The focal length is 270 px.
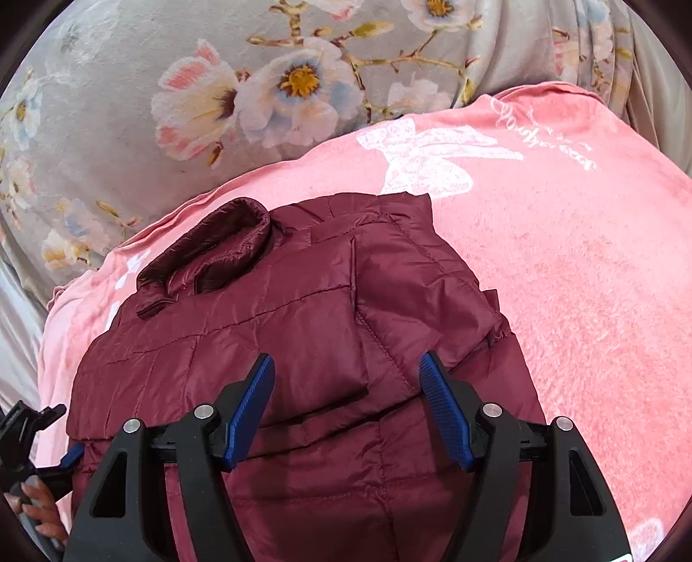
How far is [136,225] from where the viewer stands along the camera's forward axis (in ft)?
1.460

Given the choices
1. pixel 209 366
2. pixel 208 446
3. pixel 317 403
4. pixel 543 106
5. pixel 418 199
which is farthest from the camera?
pixel 543 106

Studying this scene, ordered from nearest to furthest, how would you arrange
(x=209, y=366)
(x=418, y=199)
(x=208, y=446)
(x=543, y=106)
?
(x=208, y=446) → (x=209, y=366) → (x=418, y=199) → (x=543, y=106)

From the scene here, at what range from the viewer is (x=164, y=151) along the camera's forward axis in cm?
33.7

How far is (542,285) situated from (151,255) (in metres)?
0.595

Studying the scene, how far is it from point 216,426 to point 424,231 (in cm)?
16.2

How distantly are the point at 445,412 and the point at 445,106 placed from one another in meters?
0.537

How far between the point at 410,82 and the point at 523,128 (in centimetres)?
22.1

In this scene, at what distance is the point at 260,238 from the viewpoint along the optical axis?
253 millimetres

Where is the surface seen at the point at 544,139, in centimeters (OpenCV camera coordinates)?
(30.1, -23.0, 28.0)

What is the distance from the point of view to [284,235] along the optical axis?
26.1 centimetres

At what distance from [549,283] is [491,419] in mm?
118

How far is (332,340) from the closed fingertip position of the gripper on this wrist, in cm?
1.5

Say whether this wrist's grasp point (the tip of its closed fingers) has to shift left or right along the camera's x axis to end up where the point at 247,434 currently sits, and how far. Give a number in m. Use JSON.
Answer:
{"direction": "left", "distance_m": 0.036}

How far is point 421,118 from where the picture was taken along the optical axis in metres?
0.388

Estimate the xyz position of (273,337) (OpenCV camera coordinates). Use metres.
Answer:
(-0.044, 0.028, 0.151)

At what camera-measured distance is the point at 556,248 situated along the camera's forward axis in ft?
0.496

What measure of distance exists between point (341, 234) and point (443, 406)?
14.2 cm

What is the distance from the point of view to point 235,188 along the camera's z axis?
444mm

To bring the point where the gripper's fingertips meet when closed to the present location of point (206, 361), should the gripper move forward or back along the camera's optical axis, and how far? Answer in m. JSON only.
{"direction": "forward", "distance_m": 0.027}

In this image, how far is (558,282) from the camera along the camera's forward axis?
134 millimetres

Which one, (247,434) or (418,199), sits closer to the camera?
(247,434)

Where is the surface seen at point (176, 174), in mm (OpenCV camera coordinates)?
(-315, -212, 385)

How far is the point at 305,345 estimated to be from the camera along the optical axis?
138 millimetres

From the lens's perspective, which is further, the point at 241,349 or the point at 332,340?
the point at 241,349

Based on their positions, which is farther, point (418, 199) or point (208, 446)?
point (418, 199)

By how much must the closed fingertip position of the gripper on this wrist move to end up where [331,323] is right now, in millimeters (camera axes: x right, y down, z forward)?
(-10, -19, 11)
